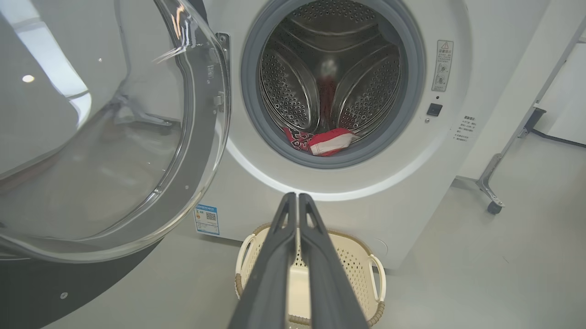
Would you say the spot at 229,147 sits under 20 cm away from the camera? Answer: no
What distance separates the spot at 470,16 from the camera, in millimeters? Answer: The depth is 286 mm.
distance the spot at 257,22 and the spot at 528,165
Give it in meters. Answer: Somewhere around 1.992 m.
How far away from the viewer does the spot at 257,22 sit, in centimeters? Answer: 34.0 cm or so.
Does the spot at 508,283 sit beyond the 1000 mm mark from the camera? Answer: no
